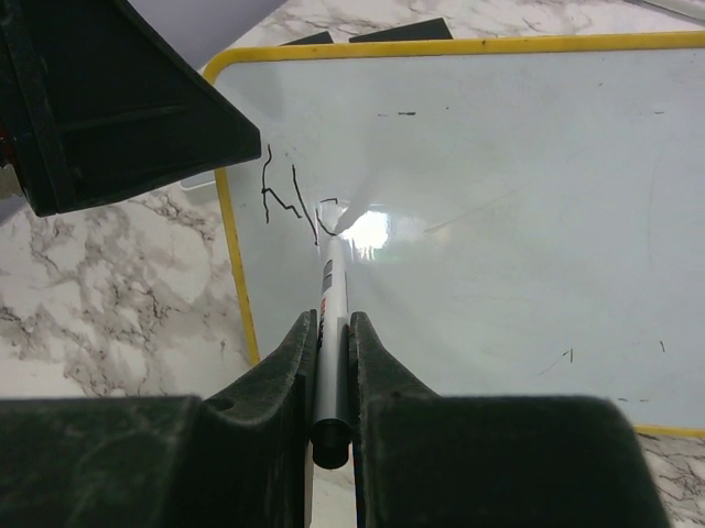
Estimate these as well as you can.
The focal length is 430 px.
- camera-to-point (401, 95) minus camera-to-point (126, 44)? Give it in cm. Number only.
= 5.6
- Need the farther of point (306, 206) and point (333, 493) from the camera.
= point (333, 493)
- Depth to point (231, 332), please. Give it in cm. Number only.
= 33.2
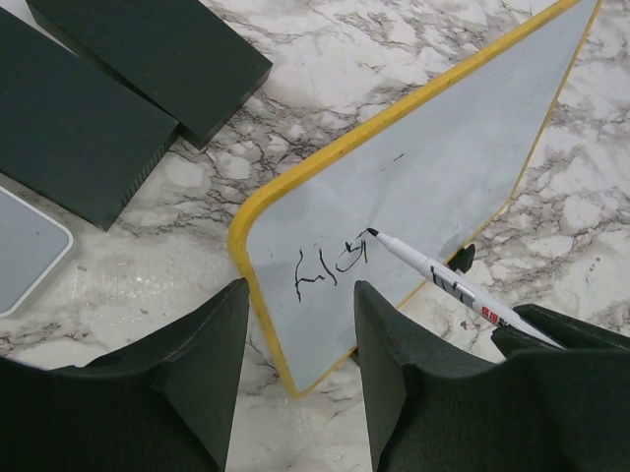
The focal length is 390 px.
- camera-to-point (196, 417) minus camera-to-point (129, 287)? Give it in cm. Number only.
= -19.9
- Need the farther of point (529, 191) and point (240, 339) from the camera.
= point (529, 191)
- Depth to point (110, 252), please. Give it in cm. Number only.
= 28.6
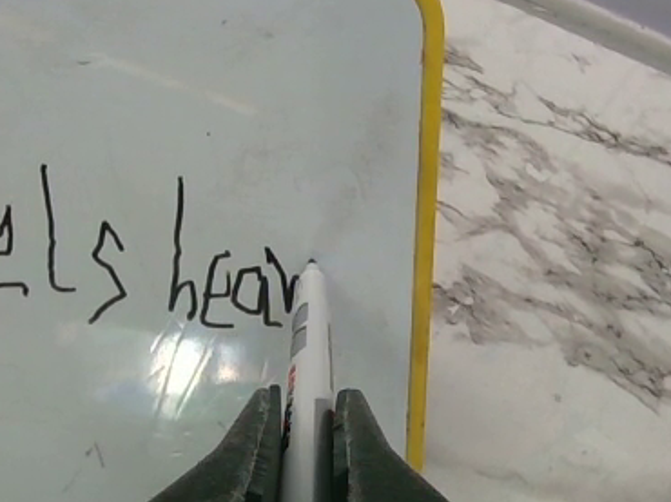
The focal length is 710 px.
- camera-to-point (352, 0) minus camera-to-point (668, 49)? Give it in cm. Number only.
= -28.1
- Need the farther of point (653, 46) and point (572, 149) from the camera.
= point (653, 46)
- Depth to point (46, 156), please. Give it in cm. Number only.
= 21.0
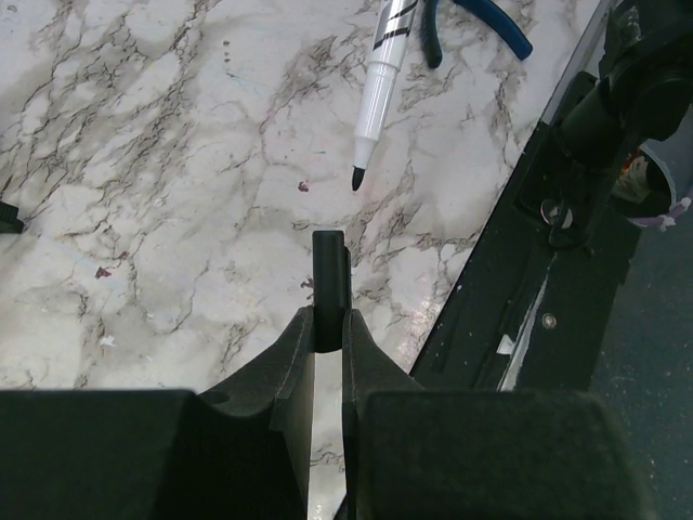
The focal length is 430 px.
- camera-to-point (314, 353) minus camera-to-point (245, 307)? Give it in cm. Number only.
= -18.4
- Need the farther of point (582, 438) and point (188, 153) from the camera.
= point (188, 153)
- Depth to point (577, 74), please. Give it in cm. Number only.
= 44.3
